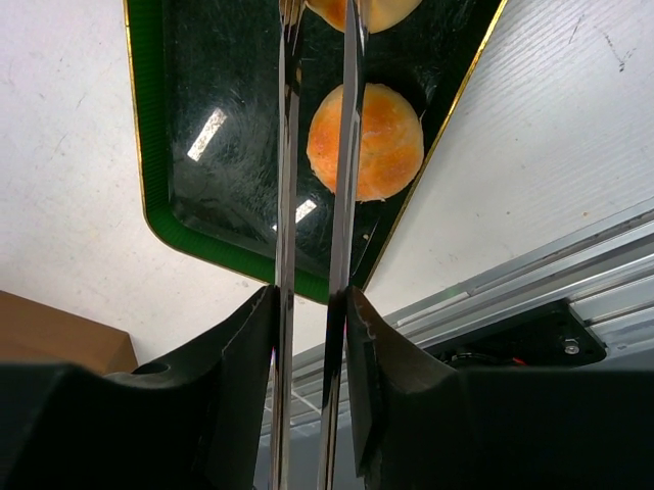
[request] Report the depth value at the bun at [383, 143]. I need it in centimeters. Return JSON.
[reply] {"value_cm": 20.5}
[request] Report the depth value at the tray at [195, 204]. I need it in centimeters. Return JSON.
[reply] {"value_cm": 32.0}
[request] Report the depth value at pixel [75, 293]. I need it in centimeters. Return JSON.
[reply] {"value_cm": 46.4}
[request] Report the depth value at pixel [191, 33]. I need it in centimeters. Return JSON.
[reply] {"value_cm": 23.1}
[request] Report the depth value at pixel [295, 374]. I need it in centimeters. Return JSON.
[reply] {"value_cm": 46.3}
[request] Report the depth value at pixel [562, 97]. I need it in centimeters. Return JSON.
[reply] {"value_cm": 20.8}
